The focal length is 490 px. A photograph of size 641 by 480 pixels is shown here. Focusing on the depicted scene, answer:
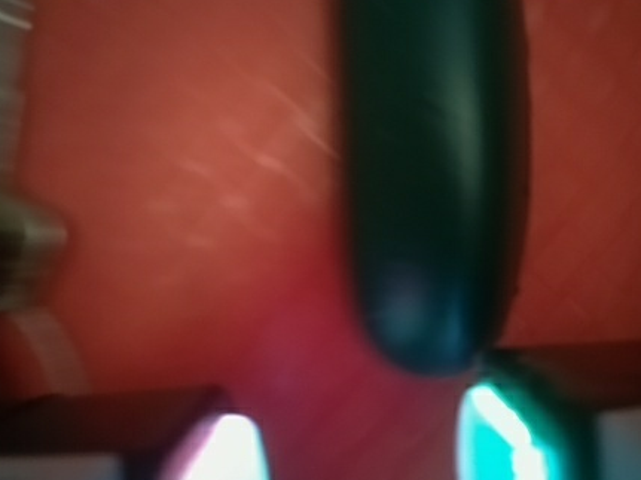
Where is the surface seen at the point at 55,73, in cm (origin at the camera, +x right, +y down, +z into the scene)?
(-4.5, -2.8, 8.5)

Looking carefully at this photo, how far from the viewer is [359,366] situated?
87 mm

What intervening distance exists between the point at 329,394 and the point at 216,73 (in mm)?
60

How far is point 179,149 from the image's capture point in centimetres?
8.6

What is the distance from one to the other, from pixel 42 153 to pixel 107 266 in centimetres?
2.2

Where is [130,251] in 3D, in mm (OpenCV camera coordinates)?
(-33, 2, 86)

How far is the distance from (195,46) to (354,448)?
76 mm

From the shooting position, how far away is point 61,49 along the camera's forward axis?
0.277ft

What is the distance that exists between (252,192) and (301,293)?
0.064 feet

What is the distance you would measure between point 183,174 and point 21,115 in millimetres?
29

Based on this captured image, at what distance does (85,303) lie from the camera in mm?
86

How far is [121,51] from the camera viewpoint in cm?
8.5

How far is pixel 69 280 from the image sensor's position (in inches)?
3.36

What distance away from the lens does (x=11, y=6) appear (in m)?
0.084

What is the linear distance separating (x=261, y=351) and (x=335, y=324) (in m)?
0.014

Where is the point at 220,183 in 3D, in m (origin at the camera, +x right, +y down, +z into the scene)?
(-0.017, -0.010, 0.086)

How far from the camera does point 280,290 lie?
3.41 inches

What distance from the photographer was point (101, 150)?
85 millimetres
